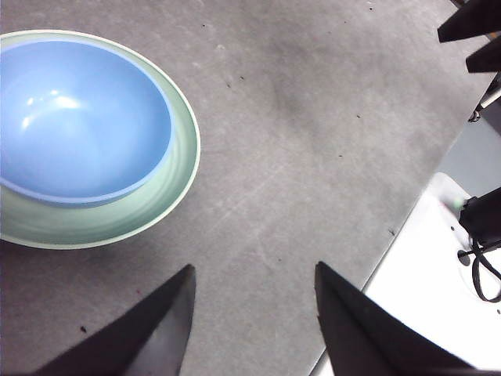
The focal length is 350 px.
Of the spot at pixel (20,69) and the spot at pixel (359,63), the spot at pixel (20,69) is higher.
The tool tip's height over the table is 0.179 m.
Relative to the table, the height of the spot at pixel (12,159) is 0.017 m.
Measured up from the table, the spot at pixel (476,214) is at 0.021 m.
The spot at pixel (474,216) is 0.018 m above the table.
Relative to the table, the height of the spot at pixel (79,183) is 0.018 m.
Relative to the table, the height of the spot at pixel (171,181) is 0.028 m.
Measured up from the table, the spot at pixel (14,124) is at 0.024 m.
